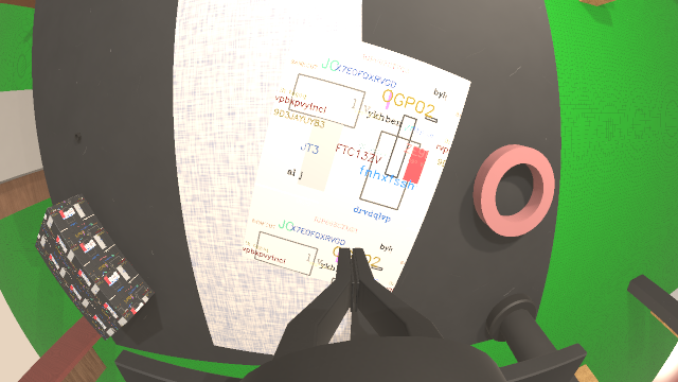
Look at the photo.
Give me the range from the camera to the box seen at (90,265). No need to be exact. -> 30 cm
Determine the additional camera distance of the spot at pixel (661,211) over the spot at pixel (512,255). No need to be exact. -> 66 cm
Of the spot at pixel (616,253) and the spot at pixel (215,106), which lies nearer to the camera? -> the spot at pixel (215,106)
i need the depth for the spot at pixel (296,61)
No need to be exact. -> 29 cm
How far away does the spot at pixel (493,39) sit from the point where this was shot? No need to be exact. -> 28 cm
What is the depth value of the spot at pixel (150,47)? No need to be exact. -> 29 cm
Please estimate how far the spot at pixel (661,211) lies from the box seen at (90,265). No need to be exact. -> 264 cm
